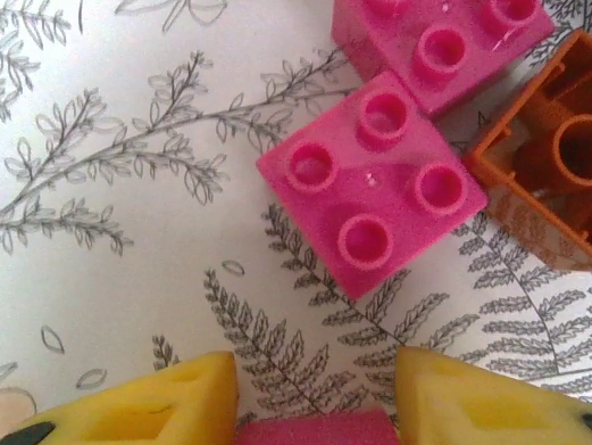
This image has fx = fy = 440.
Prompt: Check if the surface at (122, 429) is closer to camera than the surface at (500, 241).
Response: Yes

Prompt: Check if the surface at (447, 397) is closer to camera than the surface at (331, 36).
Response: Yes

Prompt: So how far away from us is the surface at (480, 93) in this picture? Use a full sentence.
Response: Seen from the camera, the surface at (480, 93) lies at a depth of 101 mm.

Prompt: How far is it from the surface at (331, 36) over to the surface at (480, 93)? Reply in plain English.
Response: Straight-line distance, the surface at (331, 36) to the surface at (480, 93): 37 mm.

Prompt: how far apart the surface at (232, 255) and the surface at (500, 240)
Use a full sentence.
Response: A string stretched from the surface at (232, 255) to the surface at (500, 240) would measure 60 mm.

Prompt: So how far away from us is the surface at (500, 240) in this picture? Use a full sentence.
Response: As far as I can tell, the surface at (500, 240) is 98 mm from the camera.

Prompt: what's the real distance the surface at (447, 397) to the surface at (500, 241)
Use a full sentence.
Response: The 3D distance between the surface at (447, 397) and the surface at (500, 241) comes to 43 mm.

